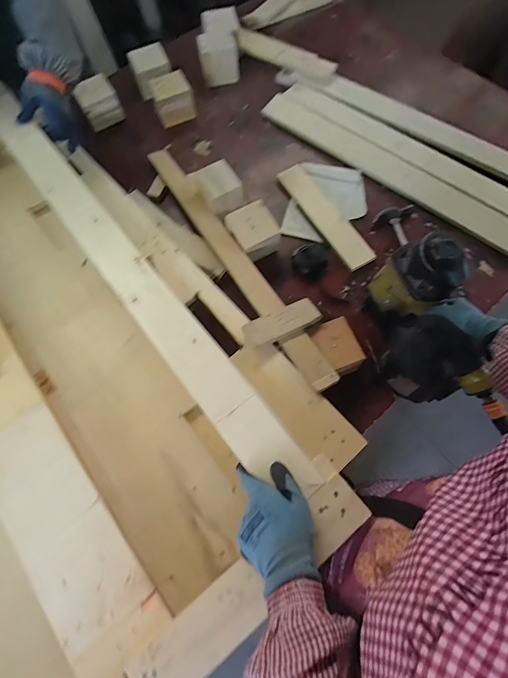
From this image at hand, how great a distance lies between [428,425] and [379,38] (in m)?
1.27

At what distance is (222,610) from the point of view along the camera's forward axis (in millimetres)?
404

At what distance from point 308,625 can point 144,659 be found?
21.0cm

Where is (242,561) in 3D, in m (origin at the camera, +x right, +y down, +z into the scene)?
(-0.014, 0.266, 0.425)

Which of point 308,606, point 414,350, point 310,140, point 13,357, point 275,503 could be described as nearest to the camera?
point 308,606

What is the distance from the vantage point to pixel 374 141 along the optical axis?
901mm

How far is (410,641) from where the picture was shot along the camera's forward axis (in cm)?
22.5

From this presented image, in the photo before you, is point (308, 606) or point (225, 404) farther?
point (225, 404)

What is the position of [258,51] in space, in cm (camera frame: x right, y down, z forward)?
(1.4, -86.7, 107.1)

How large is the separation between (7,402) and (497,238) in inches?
39.29

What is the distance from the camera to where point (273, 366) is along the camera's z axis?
61.0 centimetres

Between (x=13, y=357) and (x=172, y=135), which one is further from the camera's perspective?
(x=172, y=135)

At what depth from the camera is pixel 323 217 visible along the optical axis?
32.05 inches

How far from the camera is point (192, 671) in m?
0.39

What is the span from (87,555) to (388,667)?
0.37 m

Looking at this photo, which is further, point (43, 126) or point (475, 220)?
point (475, 220)

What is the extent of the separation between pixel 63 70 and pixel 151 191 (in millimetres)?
275

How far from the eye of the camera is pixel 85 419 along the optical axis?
1.906 feet

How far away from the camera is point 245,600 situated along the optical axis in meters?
0.41

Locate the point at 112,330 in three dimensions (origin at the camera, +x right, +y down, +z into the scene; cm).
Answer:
(-25.4, -1.6, 63.7)

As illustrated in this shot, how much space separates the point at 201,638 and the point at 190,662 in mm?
25

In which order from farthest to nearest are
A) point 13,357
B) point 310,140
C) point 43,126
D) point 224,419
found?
point 310,140 → point 43,126 → point 13,357 → point 224,419

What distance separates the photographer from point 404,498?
481 millimetres
